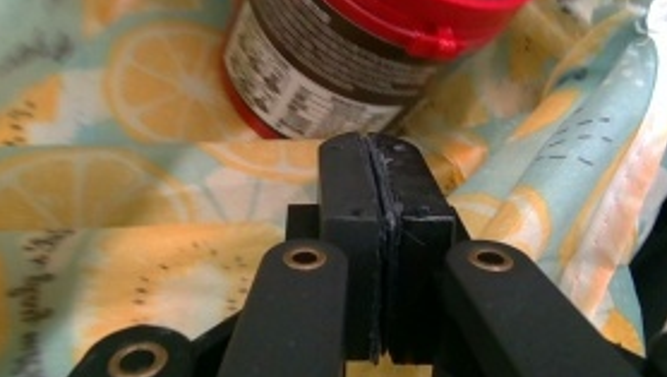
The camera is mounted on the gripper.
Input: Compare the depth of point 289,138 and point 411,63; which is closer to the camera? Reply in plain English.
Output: From the camera's viewpoint, the closer of point 289,138 and point 411,63 is point 411,63.
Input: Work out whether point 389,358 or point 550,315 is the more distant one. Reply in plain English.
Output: Out of point 389,358 and point 550,315, the one further from the camera is point 389,358.
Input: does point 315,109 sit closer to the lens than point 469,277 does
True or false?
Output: false
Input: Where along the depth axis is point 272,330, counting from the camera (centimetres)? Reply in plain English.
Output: Point 272,330 is at a depth of 6.1 cm.
